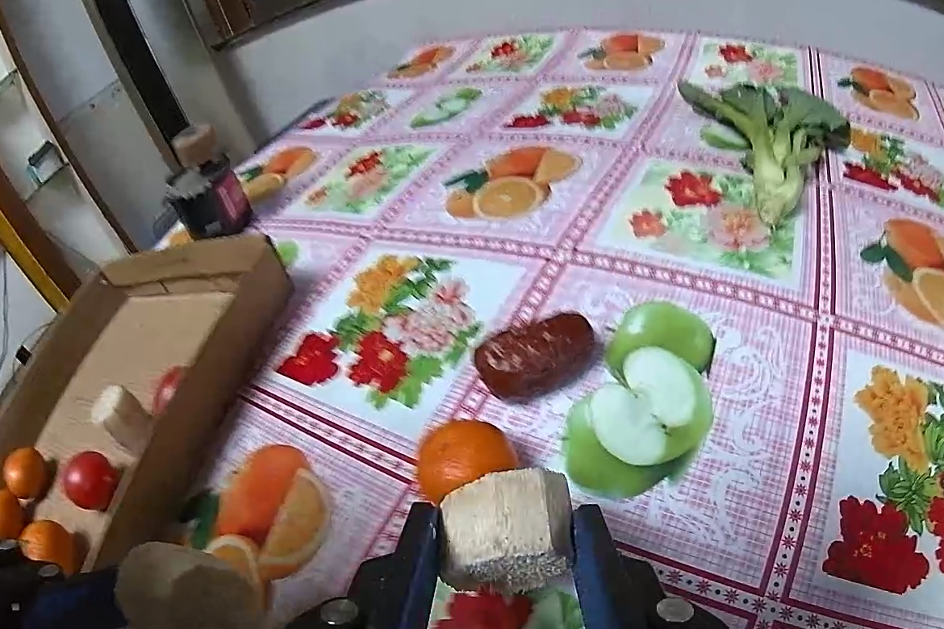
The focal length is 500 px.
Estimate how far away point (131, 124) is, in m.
1.420
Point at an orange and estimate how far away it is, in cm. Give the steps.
Pixel: (459, 451)
Edges: (416, 474), (504, 434)
Apparent size = √((504 - 416)² + (474 - 434)²) = 97 px
Actual size ≈ 3.0 cm
Distance from the camera = focal length × actual size / apparent size = 500 × 3.0 / 97 = 15.5 cm
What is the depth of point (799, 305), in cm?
18.3
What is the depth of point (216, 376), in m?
0.209
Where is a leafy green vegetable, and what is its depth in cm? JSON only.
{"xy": [791, 127], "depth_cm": 24.5}
